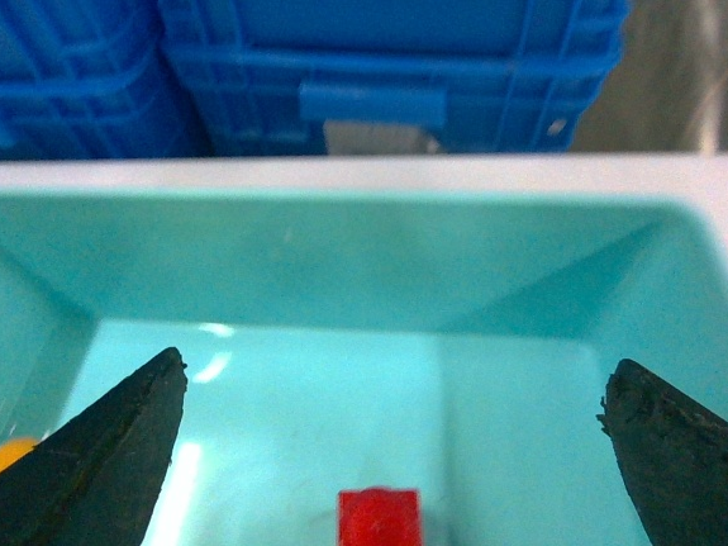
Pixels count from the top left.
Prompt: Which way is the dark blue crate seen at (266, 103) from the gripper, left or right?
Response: left

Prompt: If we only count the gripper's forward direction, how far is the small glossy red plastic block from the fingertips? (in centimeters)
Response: 3.8

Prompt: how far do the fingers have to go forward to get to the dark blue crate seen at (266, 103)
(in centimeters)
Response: 31.4

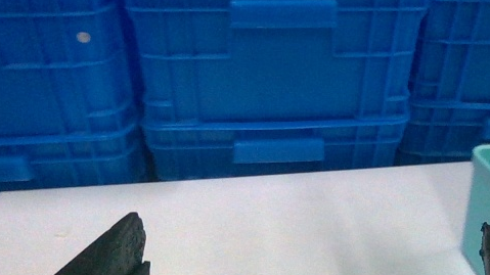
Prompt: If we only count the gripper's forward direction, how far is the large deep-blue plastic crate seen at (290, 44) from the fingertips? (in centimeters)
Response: 34.7

